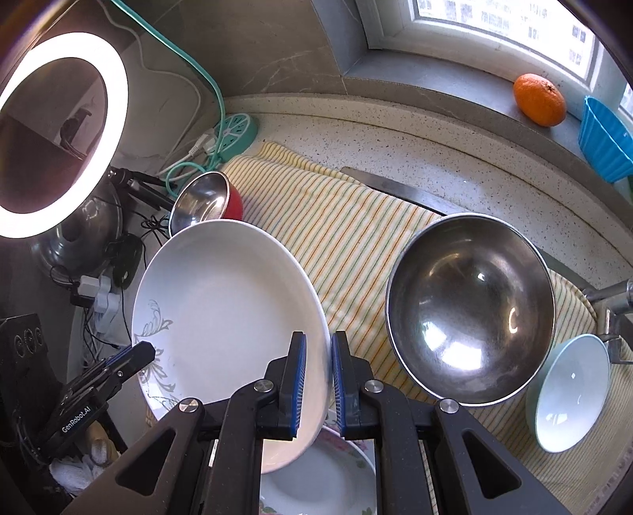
what depth is the spot at pixel (325,152) at
Use millimeters. No need to be exact.
Answer:
345 mm
How far away does the spot at pixel (250,301) sit from the point where this was shot (millimeters)? No need to be exact.
Answer:
164 mm
what depth is the spot at pixel (512,351) at
Use millimeters. No need to be exact.
Answer:
145 mm
Of the spot at pixel (184,119) and the spot at pixel (385,355), which has the smaller depth?
Answer:
the spot at pixel (385,355)
